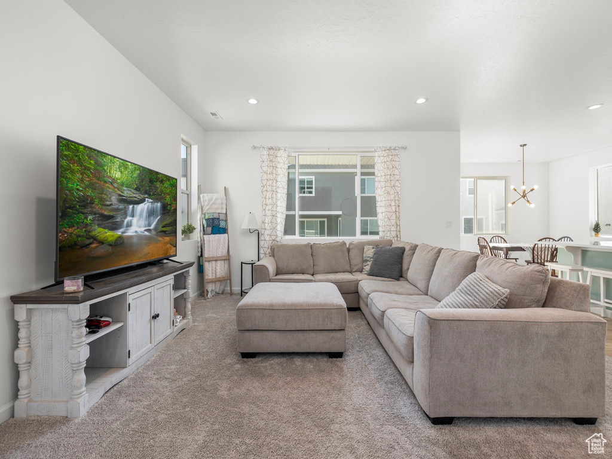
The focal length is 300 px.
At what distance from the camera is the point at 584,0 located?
209cm

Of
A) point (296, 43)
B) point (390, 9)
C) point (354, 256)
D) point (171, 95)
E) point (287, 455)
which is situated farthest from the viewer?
point (354, 256)

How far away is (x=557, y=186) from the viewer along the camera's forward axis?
24.0 ft

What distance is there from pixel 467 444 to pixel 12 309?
259 cm

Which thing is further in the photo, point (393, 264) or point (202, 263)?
point (202, 263)

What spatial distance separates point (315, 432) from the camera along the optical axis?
5.12ft

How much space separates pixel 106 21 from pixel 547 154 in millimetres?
8255

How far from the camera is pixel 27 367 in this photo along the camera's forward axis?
5.59 ft

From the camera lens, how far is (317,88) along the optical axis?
11.4 ft

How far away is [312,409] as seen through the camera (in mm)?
1762

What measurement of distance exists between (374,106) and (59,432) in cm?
431

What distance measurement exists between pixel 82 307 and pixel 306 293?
1691 mm

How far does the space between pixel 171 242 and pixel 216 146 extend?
96.8 inches

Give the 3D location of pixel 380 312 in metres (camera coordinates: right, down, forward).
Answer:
(0.63, 0.70, 2.54)

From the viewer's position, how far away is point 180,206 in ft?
13.6

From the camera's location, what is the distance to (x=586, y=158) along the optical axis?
6.54 meters

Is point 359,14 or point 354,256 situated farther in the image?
point 354,256

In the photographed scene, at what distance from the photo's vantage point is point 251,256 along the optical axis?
5.08 metres

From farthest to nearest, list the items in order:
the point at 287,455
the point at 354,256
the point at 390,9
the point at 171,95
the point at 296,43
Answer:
the point at 354,256, the point at 171,95, the point at 296,43, the point at 390,9, the point at 287,455

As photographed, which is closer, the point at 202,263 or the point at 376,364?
the point at 376,364

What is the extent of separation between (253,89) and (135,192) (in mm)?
1839

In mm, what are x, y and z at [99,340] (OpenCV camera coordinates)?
(-1499, 809, 2164)

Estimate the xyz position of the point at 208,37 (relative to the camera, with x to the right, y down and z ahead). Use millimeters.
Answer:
(-818, -1617, 2510)
